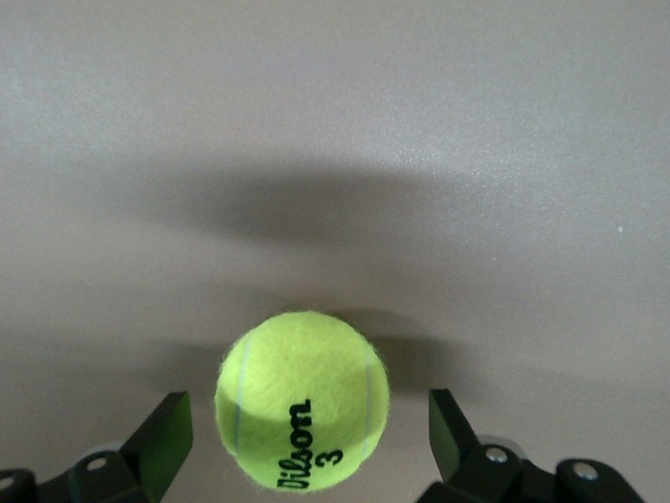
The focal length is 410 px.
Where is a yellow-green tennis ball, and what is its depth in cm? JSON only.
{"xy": [300, 402], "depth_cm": 13.3}
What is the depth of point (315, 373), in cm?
13.7
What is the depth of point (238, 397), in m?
0.14
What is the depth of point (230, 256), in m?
0.19
